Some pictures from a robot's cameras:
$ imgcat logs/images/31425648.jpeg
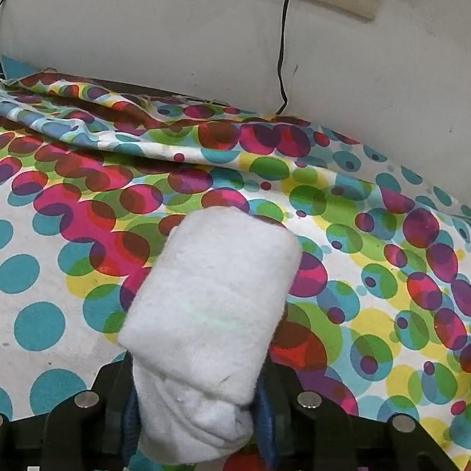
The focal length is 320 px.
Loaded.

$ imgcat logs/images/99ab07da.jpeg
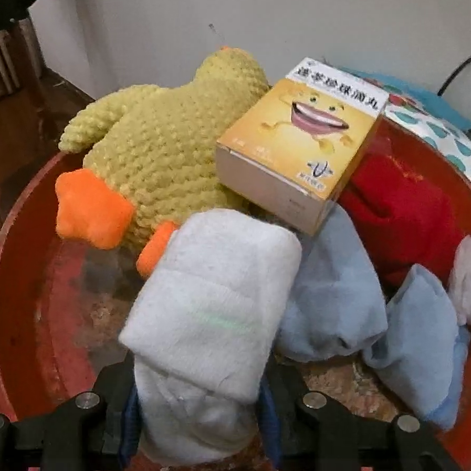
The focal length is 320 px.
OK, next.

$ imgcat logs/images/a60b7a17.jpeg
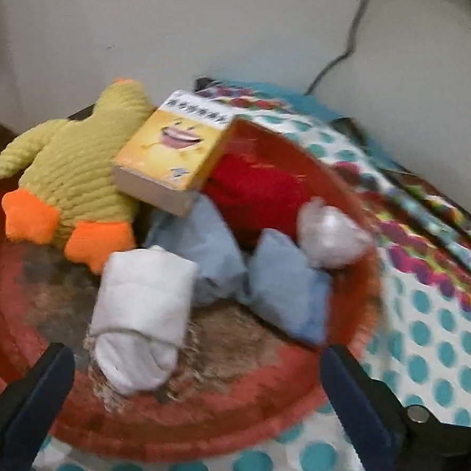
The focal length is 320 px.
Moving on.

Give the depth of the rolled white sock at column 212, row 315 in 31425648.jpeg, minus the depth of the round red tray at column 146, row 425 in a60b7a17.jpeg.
-3.6 inches

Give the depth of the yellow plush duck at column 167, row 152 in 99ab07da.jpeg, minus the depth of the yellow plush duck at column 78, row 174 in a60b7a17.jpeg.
-2.2 inches

